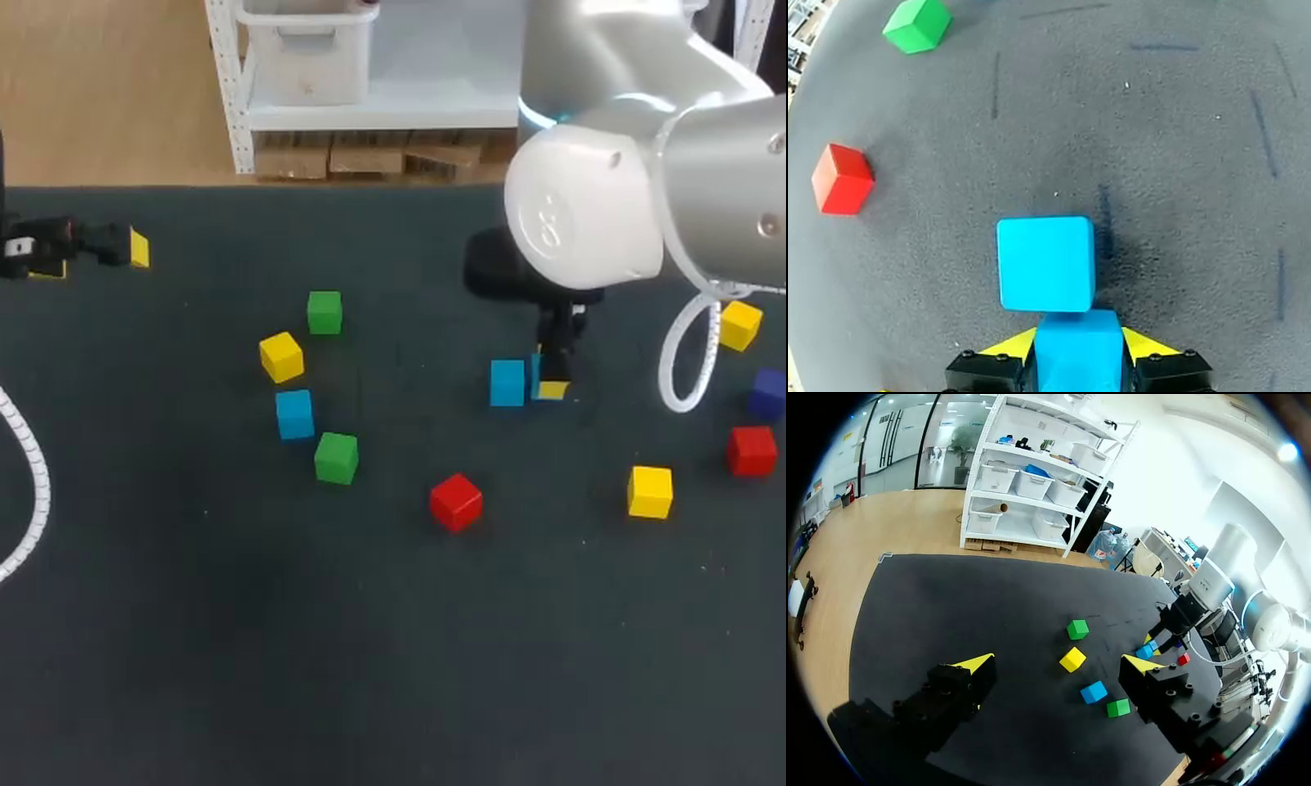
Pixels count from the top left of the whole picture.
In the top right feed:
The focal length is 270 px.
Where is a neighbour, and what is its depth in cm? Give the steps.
Position in the image: (1044, 263)
Edge pixels: (998, 267), (1094, 263)
Span in the image = sqrt((1094 - 998)^2 + (267 - 263)^2) = 96 px
True span: about 3.1 cm
Distance = focal length * true span / span in the image = 270 * 3.1 / 96 = 8.7 cm
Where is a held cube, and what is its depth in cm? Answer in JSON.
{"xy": [1078, 358], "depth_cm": 8.4}
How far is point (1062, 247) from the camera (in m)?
0.082
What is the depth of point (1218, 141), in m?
0.106
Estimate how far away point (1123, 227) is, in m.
0.110
